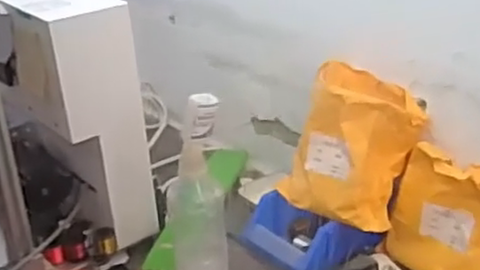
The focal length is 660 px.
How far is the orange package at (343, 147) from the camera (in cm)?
85.3
